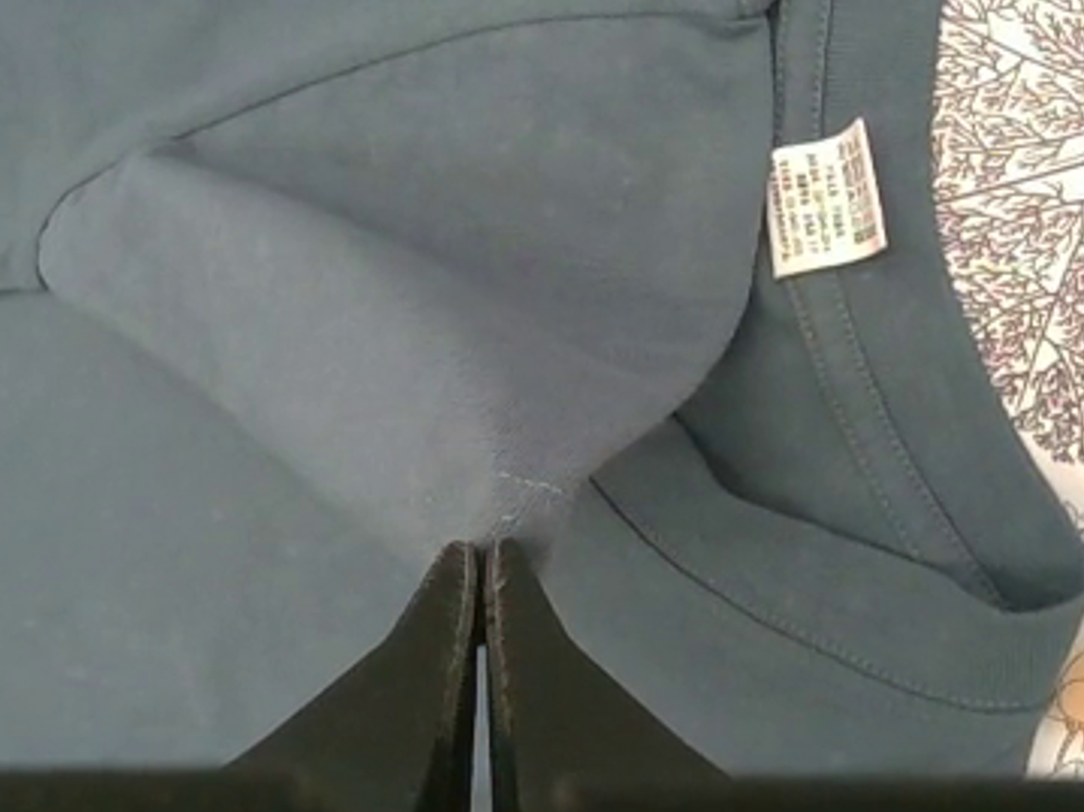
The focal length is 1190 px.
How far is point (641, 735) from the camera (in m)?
0.087
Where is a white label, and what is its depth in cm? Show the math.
Pixel: (825, 203)
Endpoints: (810, 142), (832, 267)
Apparent size = √((832 - 810)² + (267 - 142)²) = 127 px
Actual size ≈ 2.6 cm
Distance = focal length × actual size / apparent size = 1190 × 2.6 / 127 = 24.4 cm
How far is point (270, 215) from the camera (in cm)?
27.4
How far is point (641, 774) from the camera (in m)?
0.078
